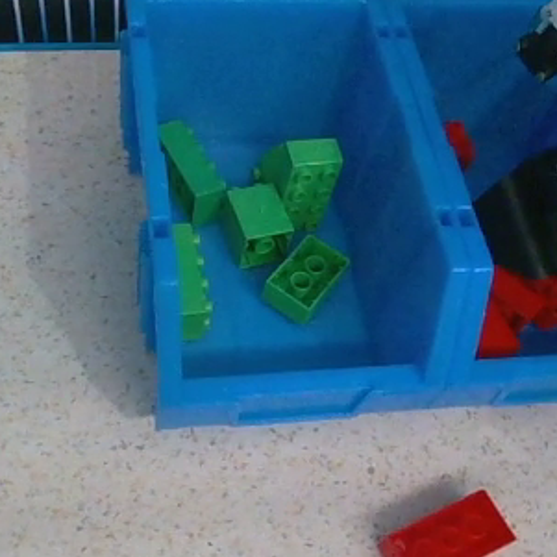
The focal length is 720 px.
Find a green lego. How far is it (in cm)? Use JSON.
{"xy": [306, 276], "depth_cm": 43.8}
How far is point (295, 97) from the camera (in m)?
0.477
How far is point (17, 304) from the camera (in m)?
0.440
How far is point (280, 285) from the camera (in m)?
0.443
